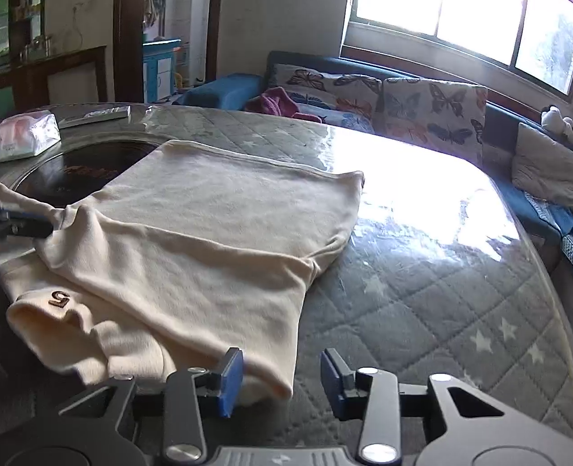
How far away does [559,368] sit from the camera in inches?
7.69

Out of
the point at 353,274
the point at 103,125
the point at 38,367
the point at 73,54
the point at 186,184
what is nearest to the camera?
the point at 38,367

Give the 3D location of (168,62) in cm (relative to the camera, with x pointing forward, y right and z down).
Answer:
(307.0, -124.1, -186.8)

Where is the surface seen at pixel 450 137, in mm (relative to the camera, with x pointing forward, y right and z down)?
(1626, 898, -549)

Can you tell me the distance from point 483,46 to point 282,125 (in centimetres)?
258.4

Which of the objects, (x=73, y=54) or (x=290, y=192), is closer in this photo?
(x=290, y=192)

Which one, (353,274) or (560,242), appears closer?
(353,274)

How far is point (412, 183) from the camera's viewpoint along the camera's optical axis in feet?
1.457

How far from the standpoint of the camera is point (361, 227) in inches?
12.91

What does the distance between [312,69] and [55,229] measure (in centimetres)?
180.2

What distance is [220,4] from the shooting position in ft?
5.682

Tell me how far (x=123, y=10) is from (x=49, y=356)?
2.636m

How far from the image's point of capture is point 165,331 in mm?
184

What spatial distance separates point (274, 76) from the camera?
175.6cm

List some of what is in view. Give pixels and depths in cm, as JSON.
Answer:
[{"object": "shirt", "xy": [213, 216], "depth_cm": 30.6}, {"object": "grey quilted table", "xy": [415, 301], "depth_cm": 24.9}]

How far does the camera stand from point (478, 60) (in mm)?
2037

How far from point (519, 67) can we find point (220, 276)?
3063mm

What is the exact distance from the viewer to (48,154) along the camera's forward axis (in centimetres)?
43.9
